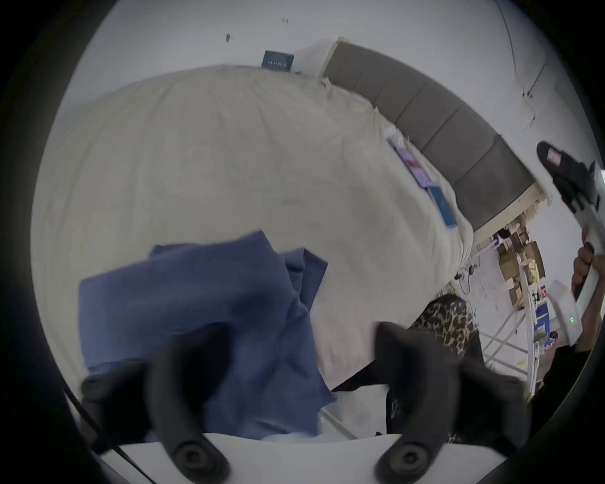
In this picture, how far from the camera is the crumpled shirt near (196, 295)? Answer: 0.130 metres
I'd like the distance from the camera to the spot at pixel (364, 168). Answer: 0.332 metres
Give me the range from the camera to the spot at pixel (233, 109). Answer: 0.290 metres
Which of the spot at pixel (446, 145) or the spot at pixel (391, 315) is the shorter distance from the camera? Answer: the spot at pixel (391, 315)
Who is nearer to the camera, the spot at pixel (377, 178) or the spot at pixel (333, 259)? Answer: the spot at pixel (333, 259)
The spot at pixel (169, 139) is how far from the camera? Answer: 0.204 metres
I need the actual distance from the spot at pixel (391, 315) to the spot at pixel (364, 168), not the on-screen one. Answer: 0.278 metres
